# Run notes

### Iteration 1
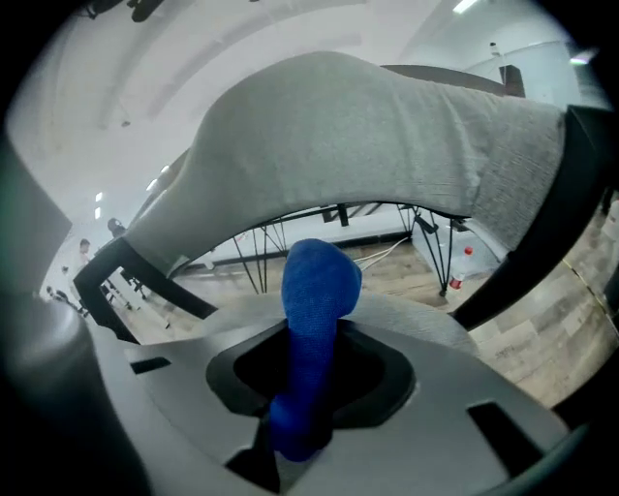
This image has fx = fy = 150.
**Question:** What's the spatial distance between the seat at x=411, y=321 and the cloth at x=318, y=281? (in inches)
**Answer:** approx. 4.6 inches


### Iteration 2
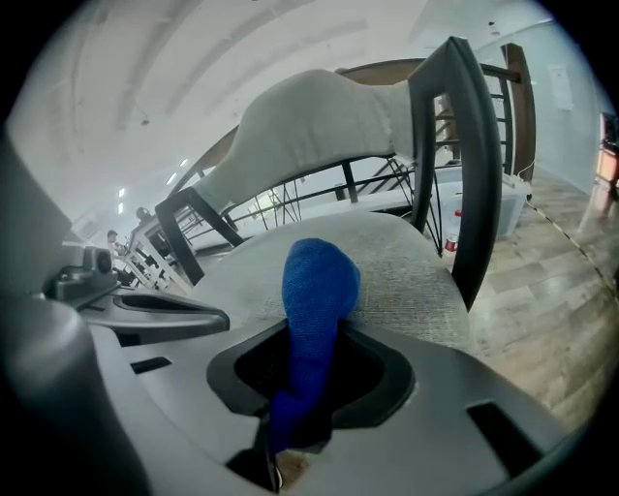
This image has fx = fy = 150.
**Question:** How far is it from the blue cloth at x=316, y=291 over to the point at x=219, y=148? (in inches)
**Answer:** approx. 24.0 inches

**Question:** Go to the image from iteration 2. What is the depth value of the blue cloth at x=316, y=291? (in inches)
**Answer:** approx. 3.8 inches

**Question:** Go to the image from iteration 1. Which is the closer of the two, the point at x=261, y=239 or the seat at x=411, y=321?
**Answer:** the seat at x=411, y=321

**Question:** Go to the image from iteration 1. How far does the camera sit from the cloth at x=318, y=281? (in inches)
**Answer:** approx. 3.9 inches

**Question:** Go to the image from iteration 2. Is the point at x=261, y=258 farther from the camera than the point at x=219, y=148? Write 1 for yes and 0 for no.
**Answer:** 0

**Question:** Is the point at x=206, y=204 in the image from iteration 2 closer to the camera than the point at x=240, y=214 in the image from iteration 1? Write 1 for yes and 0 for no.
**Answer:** 0

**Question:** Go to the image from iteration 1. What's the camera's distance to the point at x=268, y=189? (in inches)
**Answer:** approx. 8.8 inches

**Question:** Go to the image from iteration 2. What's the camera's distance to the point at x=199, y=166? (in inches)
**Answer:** approx. 19.1 inches

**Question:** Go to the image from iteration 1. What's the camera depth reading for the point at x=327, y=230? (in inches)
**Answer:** approx. 42.0 inches

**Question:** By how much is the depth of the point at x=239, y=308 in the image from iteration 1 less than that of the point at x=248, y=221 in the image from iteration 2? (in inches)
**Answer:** 55.8 inches

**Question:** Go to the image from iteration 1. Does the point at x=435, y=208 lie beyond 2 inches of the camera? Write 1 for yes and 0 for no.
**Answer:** 1

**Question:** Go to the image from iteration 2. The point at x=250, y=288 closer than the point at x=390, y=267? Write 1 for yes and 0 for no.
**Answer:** 0

